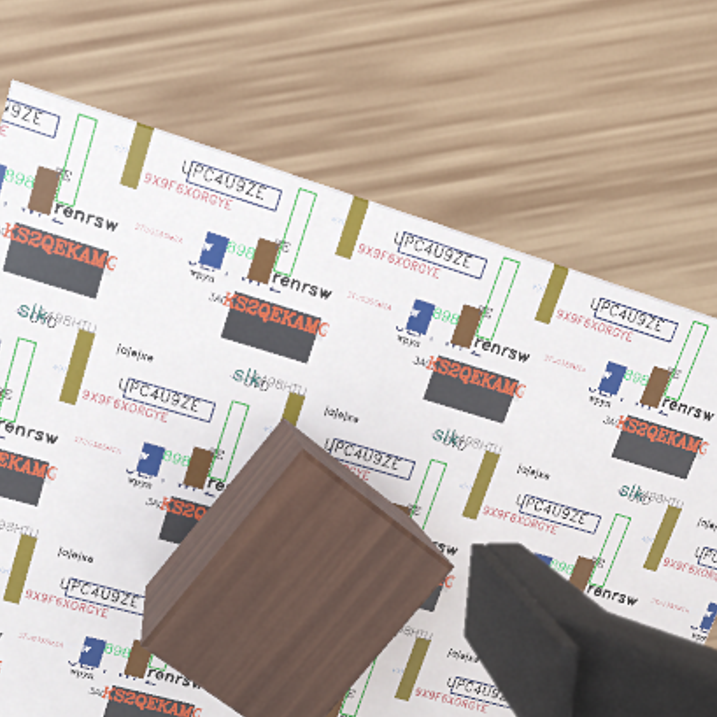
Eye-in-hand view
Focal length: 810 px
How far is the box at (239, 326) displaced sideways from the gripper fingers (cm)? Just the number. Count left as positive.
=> -0.9
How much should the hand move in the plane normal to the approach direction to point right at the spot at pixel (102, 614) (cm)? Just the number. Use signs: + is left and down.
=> (2.7, 4.9)
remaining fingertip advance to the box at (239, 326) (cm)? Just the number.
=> 9.7
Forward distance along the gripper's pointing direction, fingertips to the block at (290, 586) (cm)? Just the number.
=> 6.2
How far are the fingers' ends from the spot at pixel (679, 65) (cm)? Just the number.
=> 23.2
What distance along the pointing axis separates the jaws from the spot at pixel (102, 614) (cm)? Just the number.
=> 9.5
